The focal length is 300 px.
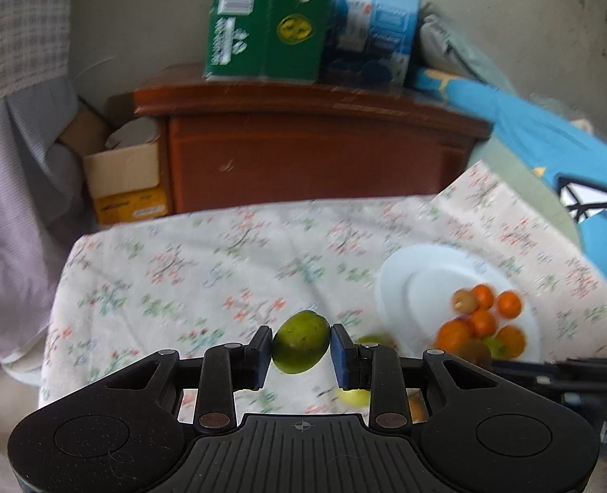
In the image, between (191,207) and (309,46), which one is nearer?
(309,46)

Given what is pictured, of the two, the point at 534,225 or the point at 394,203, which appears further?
the point at 394,203

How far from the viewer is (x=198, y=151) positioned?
30.4cm

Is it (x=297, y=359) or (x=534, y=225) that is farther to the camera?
(x=534, y=225)

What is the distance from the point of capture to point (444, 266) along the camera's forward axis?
0.34 m

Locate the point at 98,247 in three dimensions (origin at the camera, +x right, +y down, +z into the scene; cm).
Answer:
(-23.2, -0.1, 28.7)

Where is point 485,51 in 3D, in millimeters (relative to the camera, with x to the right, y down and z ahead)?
(583, -639, 690)

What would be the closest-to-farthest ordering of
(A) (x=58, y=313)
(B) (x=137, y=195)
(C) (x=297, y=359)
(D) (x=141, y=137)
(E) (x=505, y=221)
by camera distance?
(C) (x=297, y=359) < (A) (x=58, y=313) < (E) (x=505, y=221) < (B) (x=137, y=195) < (D) (x=141, y=137)

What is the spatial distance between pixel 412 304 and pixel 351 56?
47.0 cm

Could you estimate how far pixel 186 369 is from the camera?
0.09 m

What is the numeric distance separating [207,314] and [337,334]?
0.16m

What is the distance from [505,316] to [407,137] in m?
0.26

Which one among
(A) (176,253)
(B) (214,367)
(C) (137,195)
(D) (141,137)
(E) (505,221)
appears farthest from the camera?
(D) (141,137)

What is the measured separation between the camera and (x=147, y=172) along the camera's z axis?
1.347 feet

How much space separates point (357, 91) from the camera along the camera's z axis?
30.1cm

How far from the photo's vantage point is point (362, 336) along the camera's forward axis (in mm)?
254

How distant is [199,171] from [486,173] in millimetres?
393

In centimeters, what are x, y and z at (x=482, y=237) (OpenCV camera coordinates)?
(27.8, -1.7, 41.3)

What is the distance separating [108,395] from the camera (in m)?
0.06

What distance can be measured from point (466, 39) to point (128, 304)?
26.27 inches

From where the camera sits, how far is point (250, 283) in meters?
0.29

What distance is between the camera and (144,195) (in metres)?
0.44

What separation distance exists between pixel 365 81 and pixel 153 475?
525 mm
